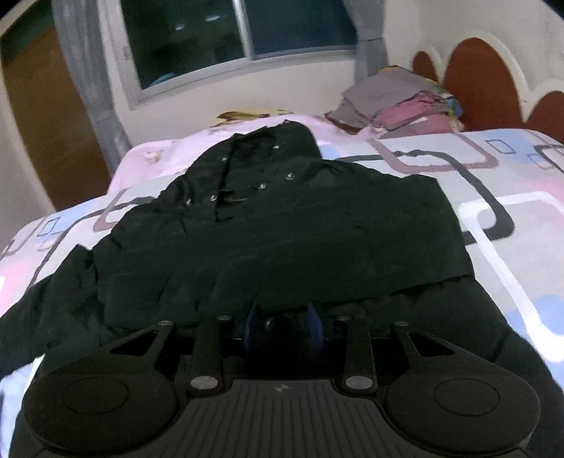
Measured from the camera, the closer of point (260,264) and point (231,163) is point (260,264).
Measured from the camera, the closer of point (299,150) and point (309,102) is point (299,150).
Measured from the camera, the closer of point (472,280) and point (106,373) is point (106,373).
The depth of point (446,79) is 1105mm.
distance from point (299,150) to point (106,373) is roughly 412mm
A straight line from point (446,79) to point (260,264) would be 1652mm long.
